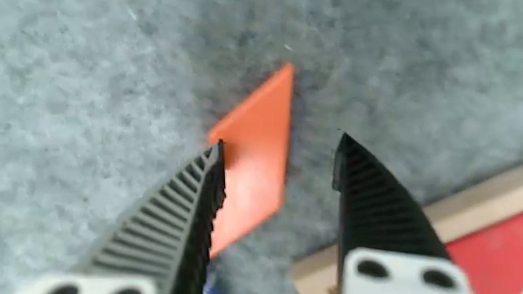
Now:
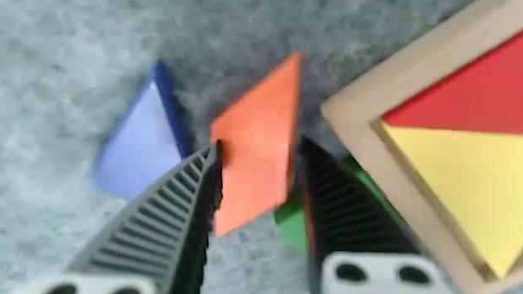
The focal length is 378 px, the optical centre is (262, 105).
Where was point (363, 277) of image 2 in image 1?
on the gripper
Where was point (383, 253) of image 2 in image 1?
on the gripper
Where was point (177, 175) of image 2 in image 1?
on the gripper
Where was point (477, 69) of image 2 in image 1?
hidden
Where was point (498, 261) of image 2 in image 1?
out of view
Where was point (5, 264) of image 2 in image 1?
out of view
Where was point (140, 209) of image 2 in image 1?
on the gripper
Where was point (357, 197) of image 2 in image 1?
on the gripper
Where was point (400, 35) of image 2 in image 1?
hidden
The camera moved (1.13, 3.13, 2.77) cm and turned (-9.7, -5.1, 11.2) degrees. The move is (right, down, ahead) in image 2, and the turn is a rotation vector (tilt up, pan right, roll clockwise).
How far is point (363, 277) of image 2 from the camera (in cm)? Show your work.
Match in image 1: it moves with the camera, so can't triangulate
Depth by eye: about 7.4 cm
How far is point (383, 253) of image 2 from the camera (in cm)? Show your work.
Match in image 1: it moves with the camera, so can't triangulate
Depth by eye: about 8.1 cm
